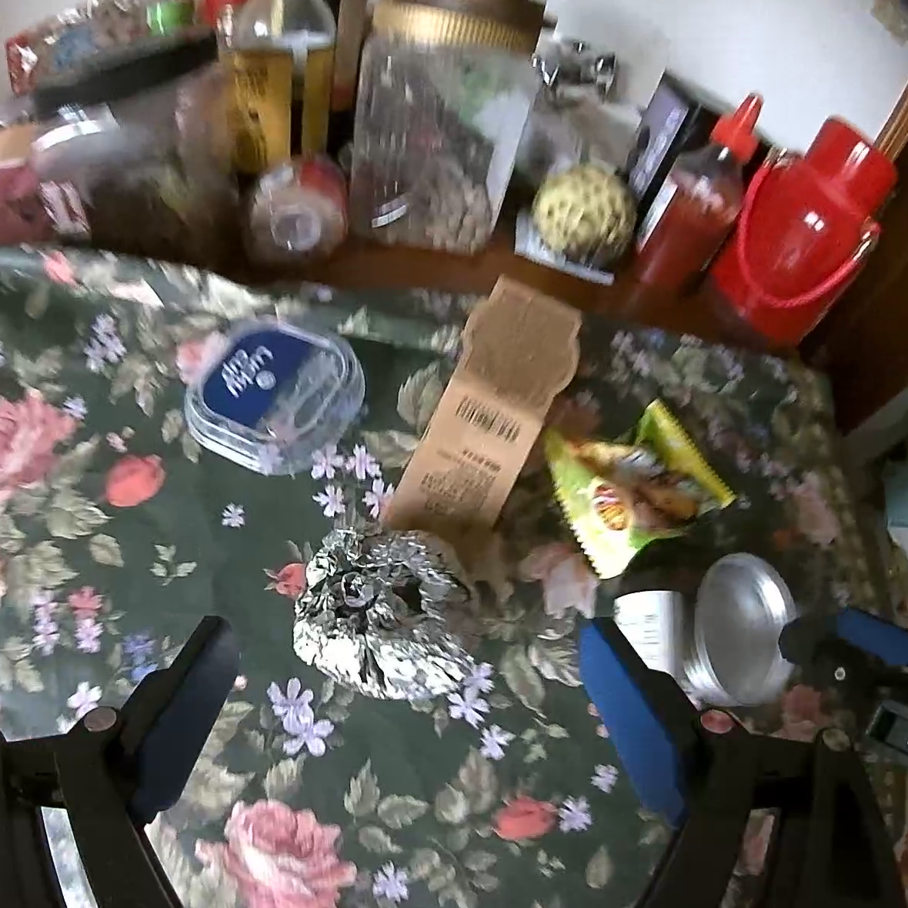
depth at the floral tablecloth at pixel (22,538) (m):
0.158
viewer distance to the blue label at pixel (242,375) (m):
0.191
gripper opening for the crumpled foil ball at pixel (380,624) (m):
0.058
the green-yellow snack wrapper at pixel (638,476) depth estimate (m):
0.184
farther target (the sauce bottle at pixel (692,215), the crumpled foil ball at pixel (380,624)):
sauce bottle
